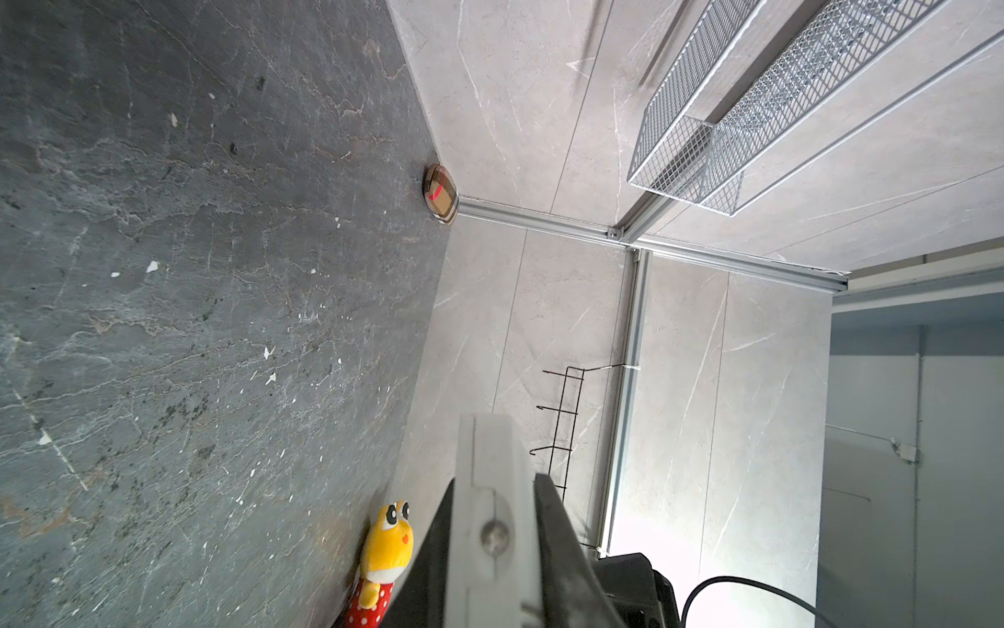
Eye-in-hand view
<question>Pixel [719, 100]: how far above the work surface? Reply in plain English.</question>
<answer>Its height is 37.6 cm.</answer>
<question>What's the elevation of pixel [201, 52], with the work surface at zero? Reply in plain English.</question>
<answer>It's 0.0 cm up.</answer>
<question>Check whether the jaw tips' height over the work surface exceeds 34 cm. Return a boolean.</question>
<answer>False.</answer>
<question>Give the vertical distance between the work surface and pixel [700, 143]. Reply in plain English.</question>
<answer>It's 36.6 cm up.</answer>
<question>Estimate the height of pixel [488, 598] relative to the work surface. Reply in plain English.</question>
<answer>It's 19.0 cm up.</answer>
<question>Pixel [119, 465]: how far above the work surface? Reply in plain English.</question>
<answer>It's 0.0 cm up.</answer>
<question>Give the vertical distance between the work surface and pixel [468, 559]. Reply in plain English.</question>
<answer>Its height is 18.5 cm.</answer>
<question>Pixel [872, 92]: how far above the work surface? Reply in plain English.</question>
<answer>It's 51.5 cm up.</answer>
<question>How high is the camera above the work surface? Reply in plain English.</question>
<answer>It's 18.5 cm up.</answer>
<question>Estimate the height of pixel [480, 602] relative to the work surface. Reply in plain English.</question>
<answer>Its height is 18.8 cm.</answer>
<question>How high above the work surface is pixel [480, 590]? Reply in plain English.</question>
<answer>Its height is 18.8 cm.</answer>
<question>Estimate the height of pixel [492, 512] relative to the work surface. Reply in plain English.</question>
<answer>It's 18.8 cm up.</answer>
